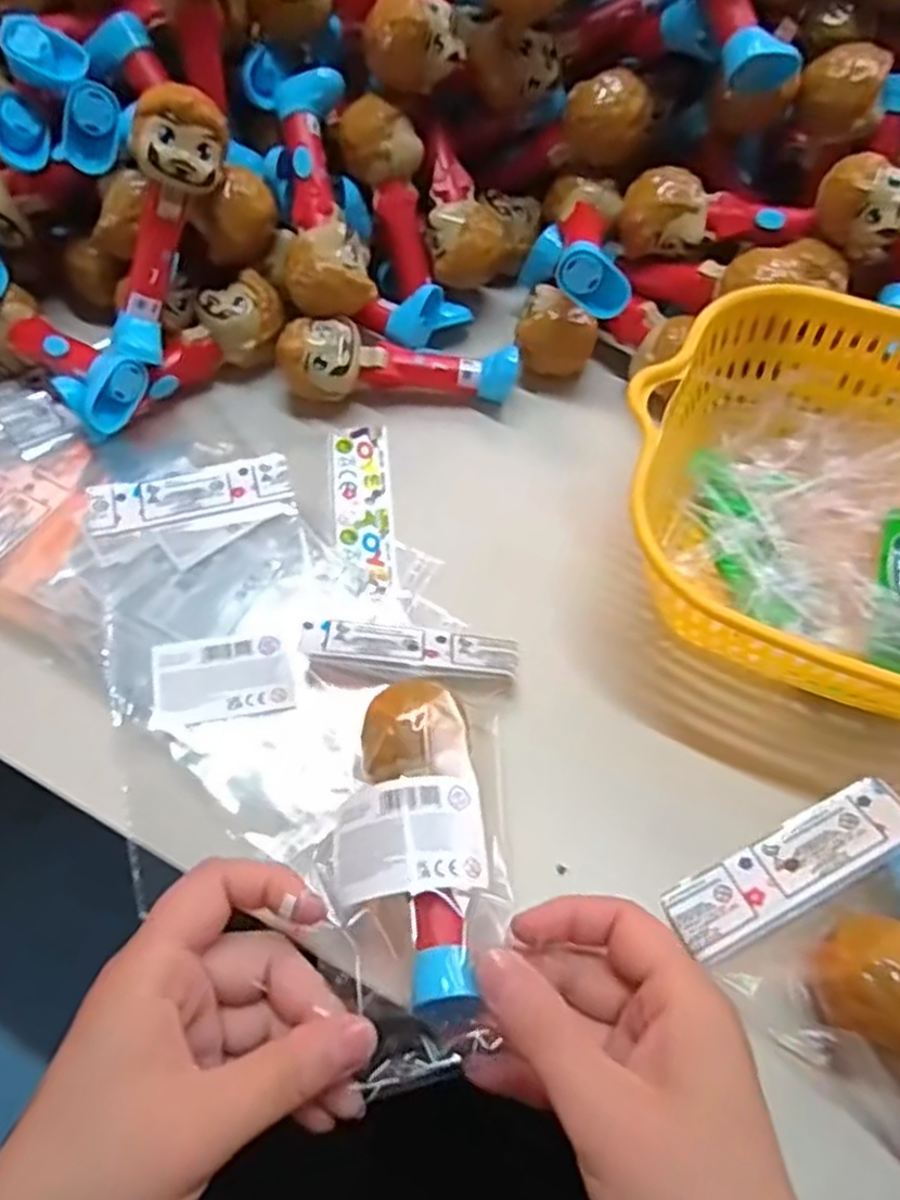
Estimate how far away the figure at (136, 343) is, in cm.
40.2
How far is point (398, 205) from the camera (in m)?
0.427
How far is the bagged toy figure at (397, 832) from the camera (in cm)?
31.5
